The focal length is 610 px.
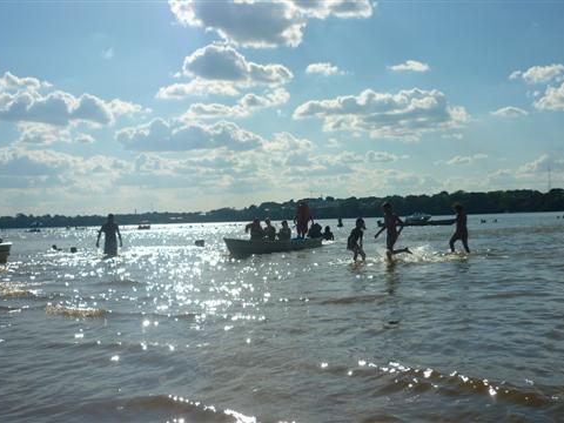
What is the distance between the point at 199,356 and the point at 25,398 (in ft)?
6.66

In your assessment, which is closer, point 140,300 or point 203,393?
point 203,393

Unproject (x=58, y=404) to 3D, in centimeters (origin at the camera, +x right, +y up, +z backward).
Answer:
(-204, -177, -568)

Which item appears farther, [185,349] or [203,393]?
[185,349]

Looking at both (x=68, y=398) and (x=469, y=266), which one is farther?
(x=469, y=266)

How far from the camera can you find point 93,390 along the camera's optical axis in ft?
19.9

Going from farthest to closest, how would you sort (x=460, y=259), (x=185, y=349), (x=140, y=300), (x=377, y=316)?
(x=460, y=259) > (x=140, y=300) > (x=377, y=316) > (x=185, y=349)

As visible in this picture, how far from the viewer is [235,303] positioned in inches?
469

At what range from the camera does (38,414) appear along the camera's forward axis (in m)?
5.45

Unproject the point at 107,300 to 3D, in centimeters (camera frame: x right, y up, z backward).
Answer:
(-380, -194, -1352)

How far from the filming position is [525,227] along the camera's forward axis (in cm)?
5598

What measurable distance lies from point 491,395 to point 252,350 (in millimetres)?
3201

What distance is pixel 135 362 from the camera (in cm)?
728

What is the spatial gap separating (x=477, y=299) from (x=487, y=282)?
2581 millimetres

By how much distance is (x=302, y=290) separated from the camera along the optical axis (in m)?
13.4

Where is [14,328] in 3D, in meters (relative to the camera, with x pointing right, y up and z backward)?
(-4.32, -1.89, -10.10)

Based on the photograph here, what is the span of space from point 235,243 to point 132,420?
2237 centimetres

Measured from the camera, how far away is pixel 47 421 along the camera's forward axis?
522 centimetres

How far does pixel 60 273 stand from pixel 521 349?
18969mm

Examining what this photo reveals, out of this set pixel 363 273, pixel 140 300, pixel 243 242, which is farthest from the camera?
pixel 243 242

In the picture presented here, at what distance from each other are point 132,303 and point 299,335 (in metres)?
5.58

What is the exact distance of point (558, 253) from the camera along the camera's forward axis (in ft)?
69.2

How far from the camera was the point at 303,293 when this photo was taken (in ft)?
42.6
